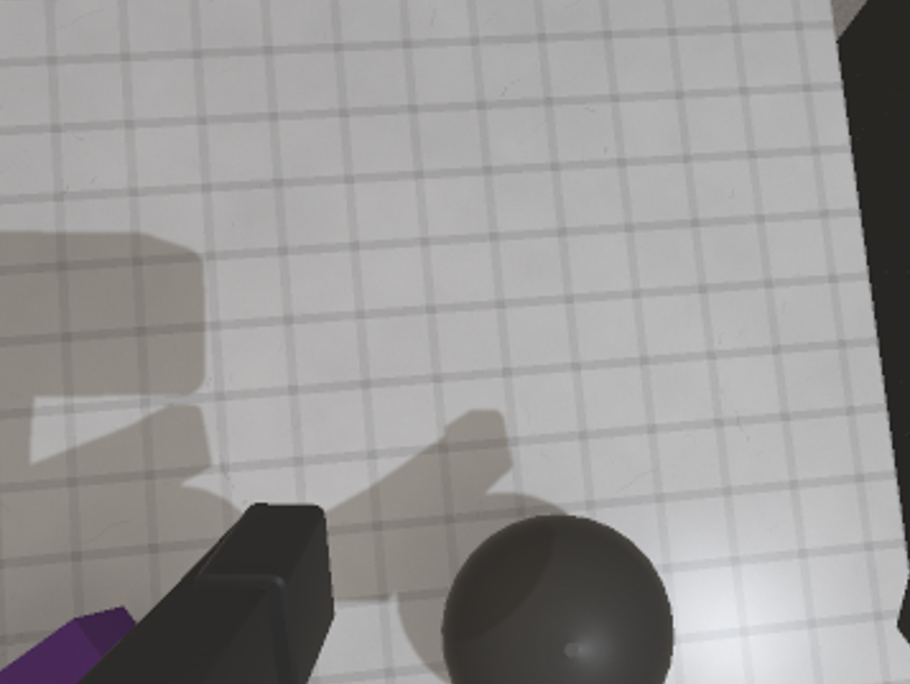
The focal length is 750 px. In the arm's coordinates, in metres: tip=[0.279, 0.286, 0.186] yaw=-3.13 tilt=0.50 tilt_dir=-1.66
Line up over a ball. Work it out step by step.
Ball: at (556, 634)
Going straight down, the gripper lands at: (552, 543)
Error right in the image: about 0.001 m
Error up in the image: about -0.022 m
Image right, in the arm's axes = (cos(yaw), sin(yaw)) = (cos(-3.13), sin(-3.13)) = (-1.000, -0.012)
Image up, in the arm's axes = (-sin(yaw), cos(yaw)) = (0.012, -1.000)
Move = error right * image right + error up * image up = 0.001 * (-1.000, -0.012) + (-0.022) * (0.012, -1.000) = (-0.001, 0.022) m
Goal = tip + move = (0.279, 0.286) + (-0.001, 0.022) = (0.278, 0.308) m
Distance to move = sqrt((-0.001)^2 + 0.022^2) = 0.022 m
Lined up before the move (within 0.02 m)? 0.022 >= 0.02, so no
